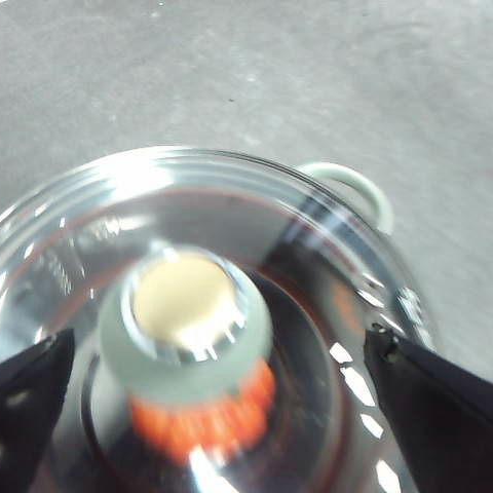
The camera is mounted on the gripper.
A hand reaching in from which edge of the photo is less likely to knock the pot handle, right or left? left
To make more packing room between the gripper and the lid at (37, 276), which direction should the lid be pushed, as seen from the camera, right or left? left
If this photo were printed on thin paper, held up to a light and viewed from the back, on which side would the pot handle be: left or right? left
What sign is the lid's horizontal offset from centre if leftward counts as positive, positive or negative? positive
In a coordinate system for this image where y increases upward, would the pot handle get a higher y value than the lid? yes
